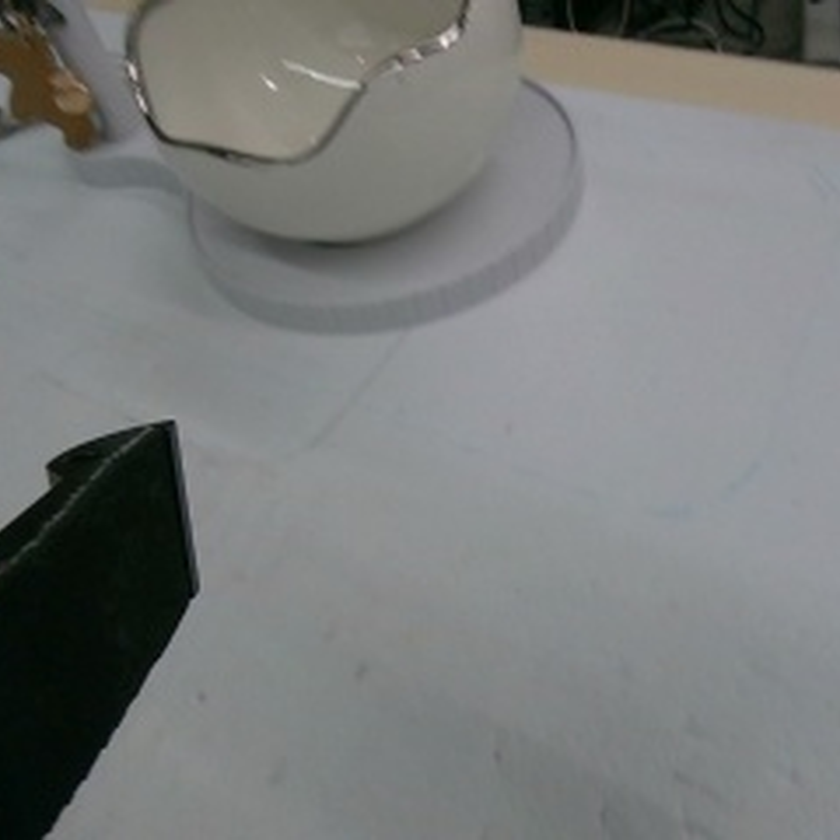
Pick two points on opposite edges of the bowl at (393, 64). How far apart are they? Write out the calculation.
Actual span ≈ 12.1 cm
Edge pixels: (148, 120), (505, 120)
Apparent span = 505 - 148 = 357 px
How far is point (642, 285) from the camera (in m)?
0.277
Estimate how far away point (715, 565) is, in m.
0.209
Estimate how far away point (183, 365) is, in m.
0.283
